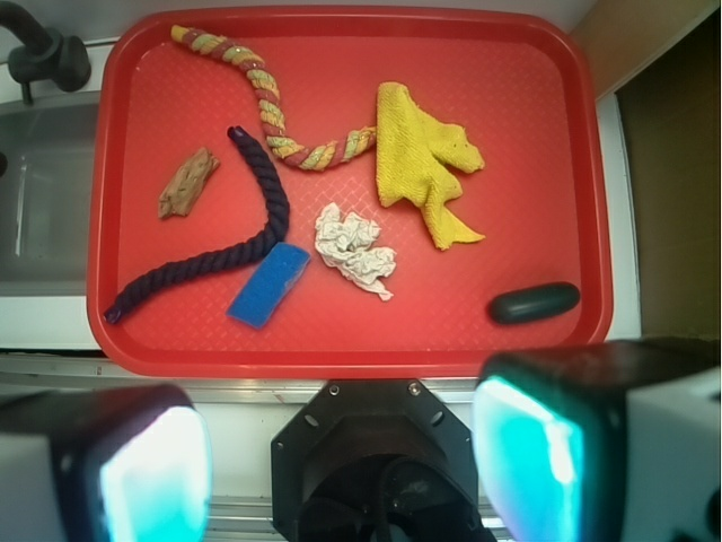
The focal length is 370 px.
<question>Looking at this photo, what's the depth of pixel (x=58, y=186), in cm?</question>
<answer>The depth is 29.5 cm.</answer>
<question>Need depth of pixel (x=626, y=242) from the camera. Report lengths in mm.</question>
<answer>Roughly 311 mm from the viewpoint.</answer>
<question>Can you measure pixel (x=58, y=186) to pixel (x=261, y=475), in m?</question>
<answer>About 0.288 m apart.</answer>
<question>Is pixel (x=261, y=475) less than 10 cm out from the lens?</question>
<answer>no</answer>
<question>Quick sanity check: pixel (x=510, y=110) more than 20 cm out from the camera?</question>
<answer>yes</answer>
